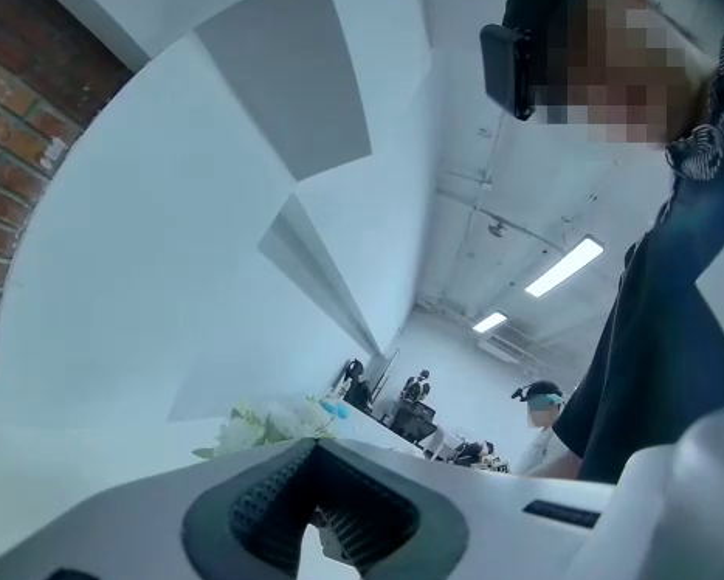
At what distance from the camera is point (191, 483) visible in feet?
0.148

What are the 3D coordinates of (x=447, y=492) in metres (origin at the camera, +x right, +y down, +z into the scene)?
(0.030, 0.061, 0.057)

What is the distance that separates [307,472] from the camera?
8.0cm

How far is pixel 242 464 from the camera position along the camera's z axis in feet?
0.206

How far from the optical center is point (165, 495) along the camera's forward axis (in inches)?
1.42

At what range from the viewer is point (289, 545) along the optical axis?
59mm

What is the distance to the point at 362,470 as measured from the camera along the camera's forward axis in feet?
0.222

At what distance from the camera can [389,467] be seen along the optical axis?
70 mm

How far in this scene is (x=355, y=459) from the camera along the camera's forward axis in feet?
0.244

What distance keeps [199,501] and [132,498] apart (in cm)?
2.1

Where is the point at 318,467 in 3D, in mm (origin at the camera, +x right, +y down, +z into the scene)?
(-16, 76, 82)

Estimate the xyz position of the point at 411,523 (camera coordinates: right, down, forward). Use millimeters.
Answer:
(18, 64, 48)

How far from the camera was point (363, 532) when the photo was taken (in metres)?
0.060
